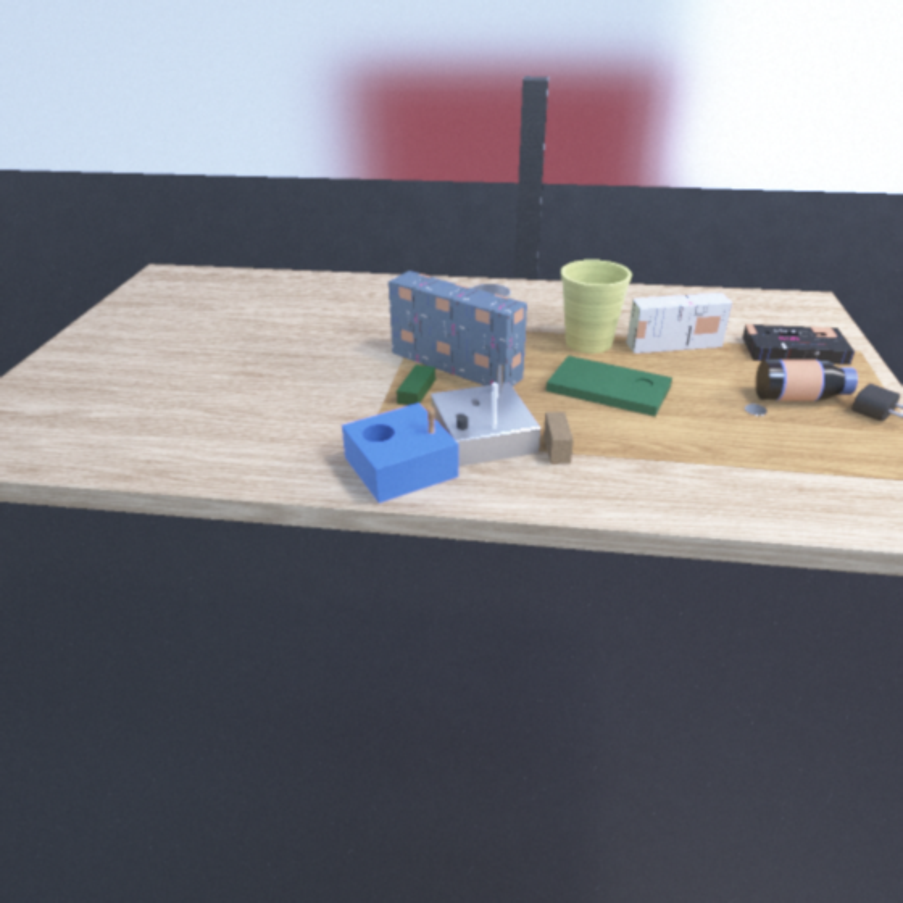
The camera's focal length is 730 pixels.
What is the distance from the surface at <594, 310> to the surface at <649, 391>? 13 centimeters
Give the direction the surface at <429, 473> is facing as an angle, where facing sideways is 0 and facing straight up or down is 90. 0 degrees
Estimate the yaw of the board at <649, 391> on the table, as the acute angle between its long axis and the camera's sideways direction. 27 degrees
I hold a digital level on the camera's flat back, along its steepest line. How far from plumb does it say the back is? 35 degrees
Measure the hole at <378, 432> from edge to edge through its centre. 3 centimeters
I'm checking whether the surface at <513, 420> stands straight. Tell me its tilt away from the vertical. 90 degrees
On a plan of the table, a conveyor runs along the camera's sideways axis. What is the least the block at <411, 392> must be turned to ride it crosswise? 18 degrees
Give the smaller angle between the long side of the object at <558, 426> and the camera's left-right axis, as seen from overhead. 88 degrees
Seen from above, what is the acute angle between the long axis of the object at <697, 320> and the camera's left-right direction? 8 degrees
